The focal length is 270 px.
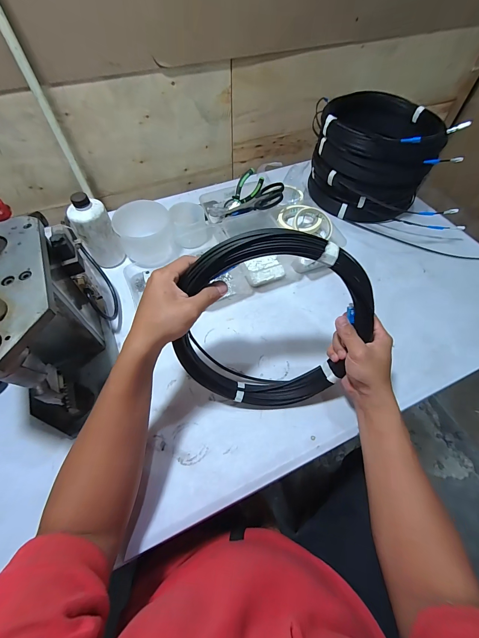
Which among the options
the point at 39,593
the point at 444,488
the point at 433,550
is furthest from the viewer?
the point at 444,488

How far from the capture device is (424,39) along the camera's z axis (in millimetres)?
849

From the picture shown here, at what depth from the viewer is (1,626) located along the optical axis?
193mm

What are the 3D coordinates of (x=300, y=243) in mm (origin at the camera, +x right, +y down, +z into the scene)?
(71, -89, 318)

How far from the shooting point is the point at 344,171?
63.0 centimetres

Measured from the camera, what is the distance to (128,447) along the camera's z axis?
1.044ft

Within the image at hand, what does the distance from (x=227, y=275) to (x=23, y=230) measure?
0.37 meters

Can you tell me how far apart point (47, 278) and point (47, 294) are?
27 millimetres

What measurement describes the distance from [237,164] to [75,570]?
1.03m

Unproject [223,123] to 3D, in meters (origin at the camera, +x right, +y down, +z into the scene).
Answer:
(-0.049, -0.588, 0.812)

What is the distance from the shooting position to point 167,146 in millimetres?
800

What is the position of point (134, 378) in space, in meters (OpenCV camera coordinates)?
(-0.122, 0.070, 0.315)

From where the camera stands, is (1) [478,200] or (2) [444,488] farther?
(1) [478,200]

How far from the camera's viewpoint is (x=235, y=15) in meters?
0.63

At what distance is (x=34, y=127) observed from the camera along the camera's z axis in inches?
25.55

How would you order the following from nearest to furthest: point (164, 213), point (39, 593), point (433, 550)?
1. point (39, 593)
2. point (433, 550)
3. point (164, 213)

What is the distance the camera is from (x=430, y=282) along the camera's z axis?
61.4cm

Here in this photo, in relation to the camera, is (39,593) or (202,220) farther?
(202,220)

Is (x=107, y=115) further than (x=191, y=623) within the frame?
Yes

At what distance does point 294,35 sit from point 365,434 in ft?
3.12

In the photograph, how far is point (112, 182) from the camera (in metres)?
0.80

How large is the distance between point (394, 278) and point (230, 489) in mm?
555

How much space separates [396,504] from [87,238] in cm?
67.6
